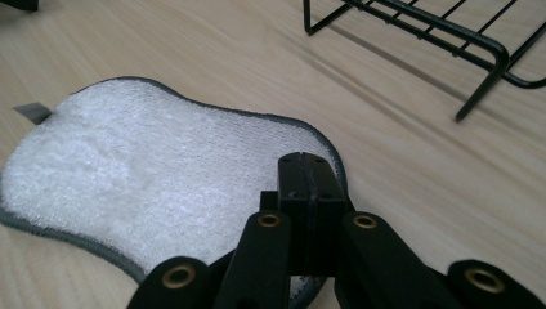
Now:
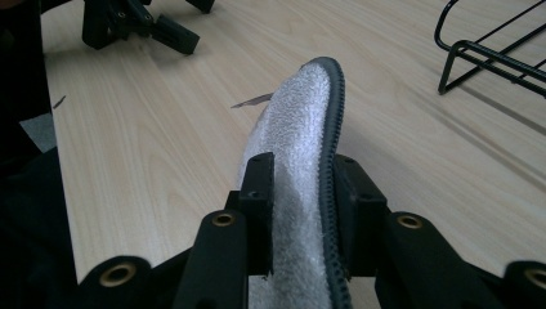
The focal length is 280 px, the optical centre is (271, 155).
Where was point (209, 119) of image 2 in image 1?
[53, 85]
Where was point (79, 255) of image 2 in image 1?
out of view
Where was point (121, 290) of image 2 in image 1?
on the gripper
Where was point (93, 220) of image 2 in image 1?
out of view
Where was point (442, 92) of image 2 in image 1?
[310, 32]
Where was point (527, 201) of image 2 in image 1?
[381, 132]
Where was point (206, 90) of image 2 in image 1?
[53, 53]
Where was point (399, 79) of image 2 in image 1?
[270, 23]
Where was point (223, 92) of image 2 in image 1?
[74, 53]
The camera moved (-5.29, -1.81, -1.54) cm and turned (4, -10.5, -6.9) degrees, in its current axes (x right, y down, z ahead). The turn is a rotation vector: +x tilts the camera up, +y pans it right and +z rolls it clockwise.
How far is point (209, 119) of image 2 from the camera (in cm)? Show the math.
Match in image 1: (53, 85)
Lens distortion: small
Without the rotation = (53, 85) rotated by (-4, 10.5, 6.9) degrees = (136, 92)
Disparity in x = 136 - 209 = -73 px
Pixels from centre = 136 - 271 = -135 px
Depth = (focal length × move right - pixels from centre × move ahead) / disparity = (280 × (-5.29) - (-135) × (-1.54)) / (-73) = (-1481.2 - 207.9) / (-73) = -1689.1 / (-73) = 23.1 cm
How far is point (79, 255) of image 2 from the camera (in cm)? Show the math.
Match in image 1: out of view, so can't triangulate
Estimated depth ≈ 17.6 cm
